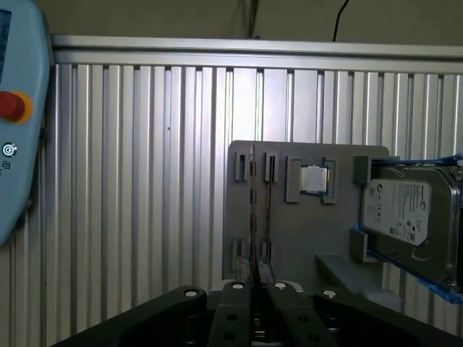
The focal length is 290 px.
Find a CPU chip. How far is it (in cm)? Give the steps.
Position in the image: (312, 178)
Endpoints: (313, 193), (314, 165)
Size in pixels = √((314 − 313)² + (193 − 165)²) = 28 px
Actual size ≈ 3.4 cm
Distance from the camera = focal length × actual size / size in pixels = 290 × 3.4 / 28 = 35.2 cm
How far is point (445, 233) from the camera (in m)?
0.23
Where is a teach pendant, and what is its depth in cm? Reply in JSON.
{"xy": [14, 144], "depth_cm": 32.5}
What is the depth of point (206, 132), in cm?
36.7
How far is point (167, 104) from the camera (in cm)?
36.7
